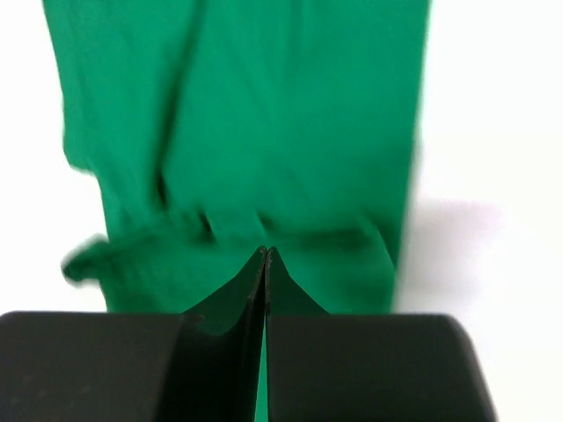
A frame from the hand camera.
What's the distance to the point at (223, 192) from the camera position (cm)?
22.2 centimetres
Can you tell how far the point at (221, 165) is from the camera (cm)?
21.6 centimetres
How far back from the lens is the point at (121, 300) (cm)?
28.4 centimetres
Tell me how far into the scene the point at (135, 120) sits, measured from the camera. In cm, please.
23.0 centimetres
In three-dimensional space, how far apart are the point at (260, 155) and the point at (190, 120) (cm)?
5.1 centimetres
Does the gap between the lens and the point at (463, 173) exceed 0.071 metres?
yes
